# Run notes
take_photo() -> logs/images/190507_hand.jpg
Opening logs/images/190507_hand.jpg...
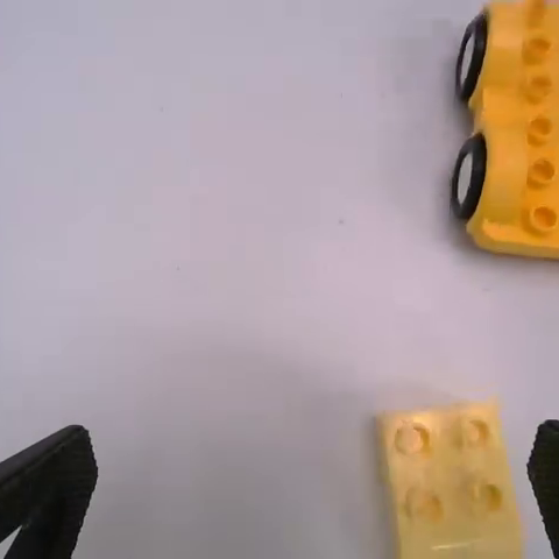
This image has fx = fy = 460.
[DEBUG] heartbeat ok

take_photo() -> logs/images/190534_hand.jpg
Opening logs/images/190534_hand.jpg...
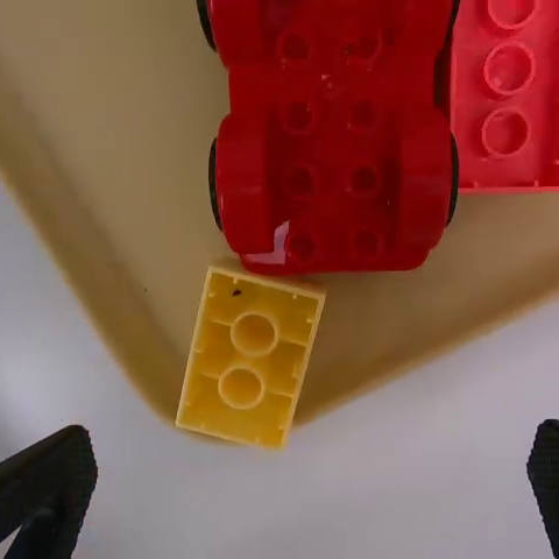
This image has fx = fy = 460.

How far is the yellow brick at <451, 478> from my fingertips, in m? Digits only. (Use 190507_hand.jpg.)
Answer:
0.046
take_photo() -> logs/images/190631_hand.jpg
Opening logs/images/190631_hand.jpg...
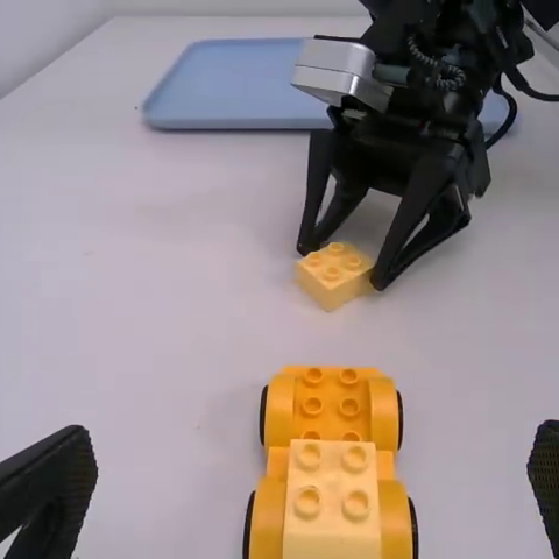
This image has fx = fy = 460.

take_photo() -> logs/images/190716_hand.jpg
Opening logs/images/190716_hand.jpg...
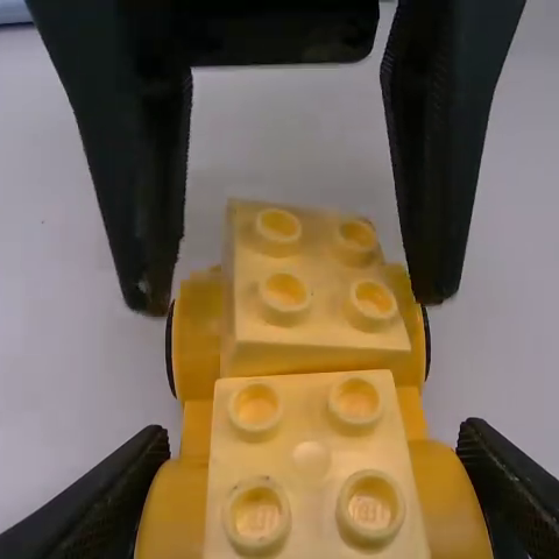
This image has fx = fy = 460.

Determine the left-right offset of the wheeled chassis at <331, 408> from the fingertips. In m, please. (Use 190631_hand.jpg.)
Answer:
0.008 right
